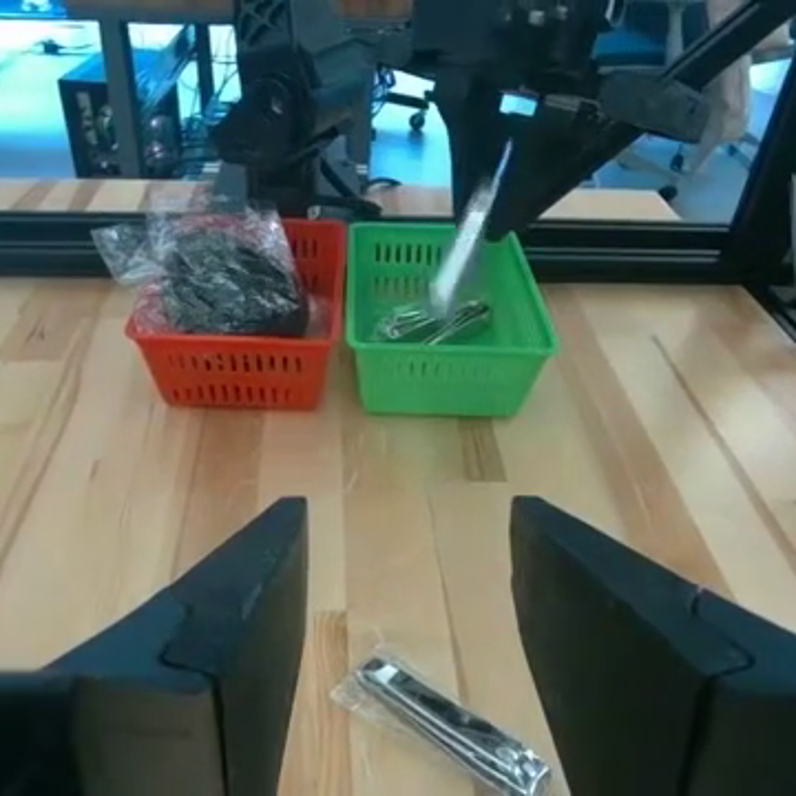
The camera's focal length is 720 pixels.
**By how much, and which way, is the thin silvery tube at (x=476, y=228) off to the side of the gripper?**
5.8 cm to the right

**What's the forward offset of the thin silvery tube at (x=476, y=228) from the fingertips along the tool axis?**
31.9 cm

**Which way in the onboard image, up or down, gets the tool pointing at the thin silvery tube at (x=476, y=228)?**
up

